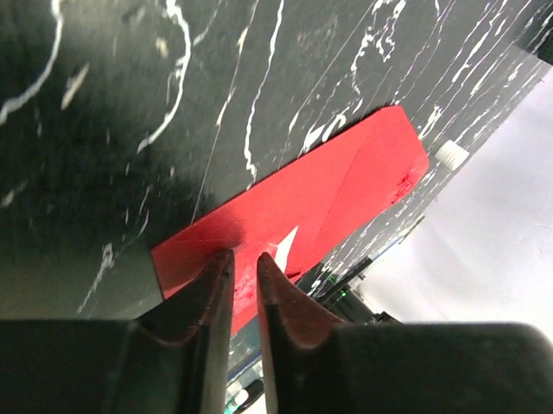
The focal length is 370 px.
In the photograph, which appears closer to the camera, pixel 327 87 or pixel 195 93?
pixel 195 93

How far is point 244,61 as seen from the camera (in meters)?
0.081

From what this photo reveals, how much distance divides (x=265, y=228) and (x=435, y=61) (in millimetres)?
106

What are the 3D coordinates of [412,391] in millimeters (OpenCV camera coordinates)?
(11, 15, 31)

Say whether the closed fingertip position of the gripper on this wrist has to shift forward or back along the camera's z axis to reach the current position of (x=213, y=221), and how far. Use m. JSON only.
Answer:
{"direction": "back", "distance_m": 0.026}

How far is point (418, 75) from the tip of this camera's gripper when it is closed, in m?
0.108

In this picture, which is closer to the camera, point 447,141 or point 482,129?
point 447,141

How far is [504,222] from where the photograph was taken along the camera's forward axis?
0.659m

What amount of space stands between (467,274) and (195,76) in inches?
30.60

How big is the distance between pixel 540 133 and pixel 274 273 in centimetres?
62.1

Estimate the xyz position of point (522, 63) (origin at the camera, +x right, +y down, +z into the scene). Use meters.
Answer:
(0.212, -0.124, 0.336)

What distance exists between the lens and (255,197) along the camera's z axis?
0.131 m

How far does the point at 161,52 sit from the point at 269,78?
0.111ft

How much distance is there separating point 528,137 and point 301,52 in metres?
0.630

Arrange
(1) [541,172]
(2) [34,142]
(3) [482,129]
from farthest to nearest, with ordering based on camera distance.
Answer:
(1) [541,172] → (3) [482,129] → (2) [34,142]

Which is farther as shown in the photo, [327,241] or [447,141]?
[447,141]

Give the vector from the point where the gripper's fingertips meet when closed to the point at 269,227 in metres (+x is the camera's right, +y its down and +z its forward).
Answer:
(0.010, -0.010, 0.012)

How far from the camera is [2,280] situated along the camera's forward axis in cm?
7.3

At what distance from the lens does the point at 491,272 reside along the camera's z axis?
0.704 meters

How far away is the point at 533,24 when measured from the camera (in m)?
0.256

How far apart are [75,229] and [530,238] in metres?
0.729

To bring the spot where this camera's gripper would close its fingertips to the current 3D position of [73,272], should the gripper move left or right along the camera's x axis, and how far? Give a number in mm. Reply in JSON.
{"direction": "left", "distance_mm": 37}

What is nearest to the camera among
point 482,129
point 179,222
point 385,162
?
point 179,222

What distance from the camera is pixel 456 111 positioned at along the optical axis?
28.1cm

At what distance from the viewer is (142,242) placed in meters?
0.101

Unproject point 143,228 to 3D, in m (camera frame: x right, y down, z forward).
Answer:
(-0.035, 0.006, 0.097)

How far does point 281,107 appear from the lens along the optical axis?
10.5 centimetres
